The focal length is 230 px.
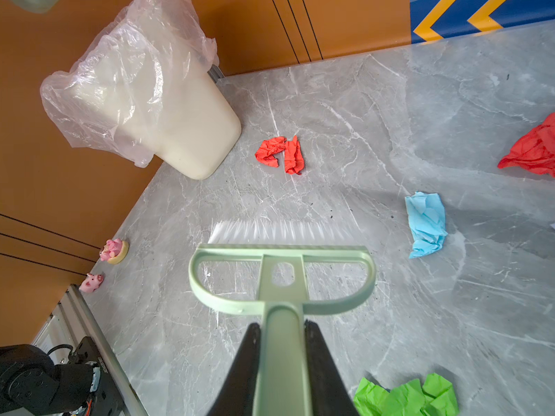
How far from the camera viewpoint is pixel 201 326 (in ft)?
1.23

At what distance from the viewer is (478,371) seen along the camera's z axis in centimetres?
20.8

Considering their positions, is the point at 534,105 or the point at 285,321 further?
the point at 534,105

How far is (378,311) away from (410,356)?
47mm

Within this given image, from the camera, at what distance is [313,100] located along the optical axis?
1.613 ft

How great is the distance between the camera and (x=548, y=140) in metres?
0.23

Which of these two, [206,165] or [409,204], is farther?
[206,165]

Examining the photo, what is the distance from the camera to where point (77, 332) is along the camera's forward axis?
53.4cm

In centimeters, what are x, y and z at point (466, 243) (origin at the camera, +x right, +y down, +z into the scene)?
(20.7, 3.6, 25.2)

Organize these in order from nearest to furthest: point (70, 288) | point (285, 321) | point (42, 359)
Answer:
point (285, 321)
point (42, 359)
point (70, 288)

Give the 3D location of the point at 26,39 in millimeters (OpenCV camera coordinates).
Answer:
(-520, -329, 486)

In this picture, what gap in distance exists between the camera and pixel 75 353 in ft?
1.60

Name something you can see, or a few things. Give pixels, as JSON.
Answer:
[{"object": "green brush", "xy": [281, 273]}]

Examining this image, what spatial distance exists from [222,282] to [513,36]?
0.57 metres

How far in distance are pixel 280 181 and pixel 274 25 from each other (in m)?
0.40

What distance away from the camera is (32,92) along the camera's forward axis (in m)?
0.51

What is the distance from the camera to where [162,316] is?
1.405ft
